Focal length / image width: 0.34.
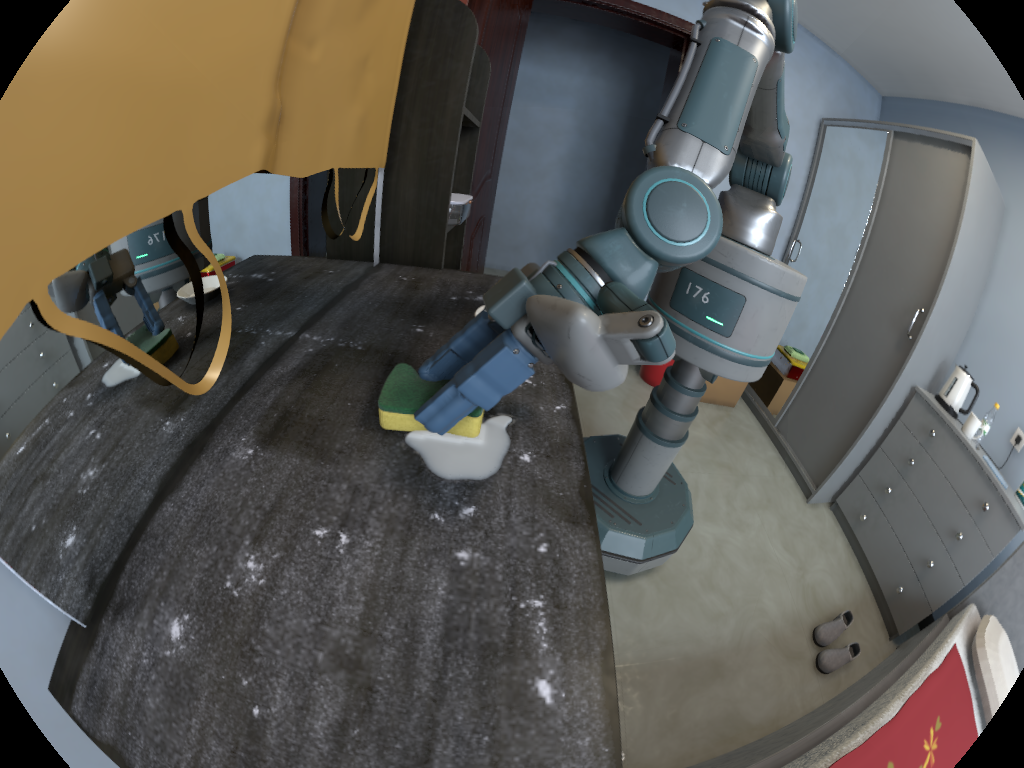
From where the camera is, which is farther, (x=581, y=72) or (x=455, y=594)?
(x=581, y=72)

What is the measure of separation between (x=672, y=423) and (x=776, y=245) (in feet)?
5.827

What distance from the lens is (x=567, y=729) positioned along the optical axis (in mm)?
132

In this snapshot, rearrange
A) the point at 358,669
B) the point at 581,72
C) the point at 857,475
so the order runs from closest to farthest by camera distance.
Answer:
the point at 358,669 < the point at 857,475 < the point at 581,72

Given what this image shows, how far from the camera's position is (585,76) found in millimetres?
2186

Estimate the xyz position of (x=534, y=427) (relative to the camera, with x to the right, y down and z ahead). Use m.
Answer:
(0.022, 0.043, 0.350)

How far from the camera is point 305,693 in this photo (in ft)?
0.394

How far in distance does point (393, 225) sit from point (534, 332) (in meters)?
0.558

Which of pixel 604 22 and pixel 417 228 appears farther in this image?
pixel 604 22

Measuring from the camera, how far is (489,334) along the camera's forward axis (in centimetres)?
32.4

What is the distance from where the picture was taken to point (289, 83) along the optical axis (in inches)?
8.71

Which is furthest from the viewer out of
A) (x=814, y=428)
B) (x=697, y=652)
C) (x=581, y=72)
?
(x=581, y=72)

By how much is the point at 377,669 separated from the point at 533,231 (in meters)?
3.330

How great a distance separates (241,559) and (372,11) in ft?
2.190

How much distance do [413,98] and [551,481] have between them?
690 millimetres

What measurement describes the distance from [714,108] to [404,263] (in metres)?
0.641

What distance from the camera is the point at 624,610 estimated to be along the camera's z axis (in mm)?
874

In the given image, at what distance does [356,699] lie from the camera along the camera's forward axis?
0.128 metres

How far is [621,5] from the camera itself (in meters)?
0.963

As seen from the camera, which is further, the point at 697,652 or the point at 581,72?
the point at 581,72

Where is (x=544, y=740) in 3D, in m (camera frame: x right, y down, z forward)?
(0.018, 0.201, 0.125)

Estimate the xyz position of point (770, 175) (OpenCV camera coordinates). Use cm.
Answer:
(49.6, -40.0, 46.4)

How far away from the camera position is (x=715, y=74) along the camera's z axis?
17.3 cm
